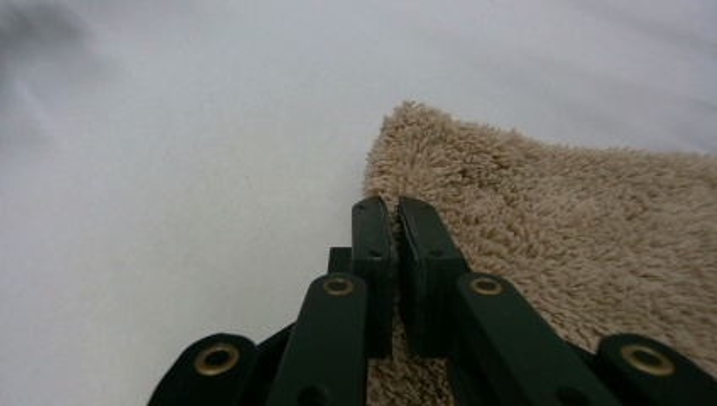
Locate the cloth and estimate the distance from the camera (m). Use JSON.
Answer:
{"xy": [548, 222], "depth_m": 0.093}

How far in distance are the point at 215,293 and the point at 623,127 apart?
177 mm

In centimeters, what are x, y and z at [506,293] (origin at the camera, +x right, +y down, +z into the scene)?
(2.7, 1.7, 6.7)

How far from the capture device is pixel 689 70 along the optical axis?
156 mm

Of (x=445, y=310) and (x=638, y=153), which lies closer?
(x=445, y=310)

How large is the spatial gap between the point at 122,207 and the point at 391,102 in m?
0.136

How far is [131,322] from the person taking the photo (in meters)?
0.144

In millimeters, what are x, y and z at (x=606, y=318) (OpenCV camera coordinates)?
(54, 26, 80)

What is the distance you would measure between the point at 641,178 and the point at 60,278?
0.223 metres

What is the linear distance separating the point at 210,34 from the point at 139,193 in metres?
0.112

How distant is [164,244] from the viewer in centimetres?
15.8

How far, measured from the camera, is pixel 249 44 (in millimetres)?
213

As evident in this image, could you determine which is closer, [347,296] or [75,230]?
[347,296]

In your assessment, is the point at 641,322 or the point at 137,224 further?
the point at 137,224

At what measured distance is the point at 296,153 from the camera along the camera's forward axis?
17.0 centimetres

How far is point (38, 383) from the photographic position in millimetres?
138

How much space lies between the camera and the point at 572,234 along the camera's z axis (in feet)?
0.300

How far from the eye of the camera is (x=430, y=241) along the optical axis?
0.083 metres
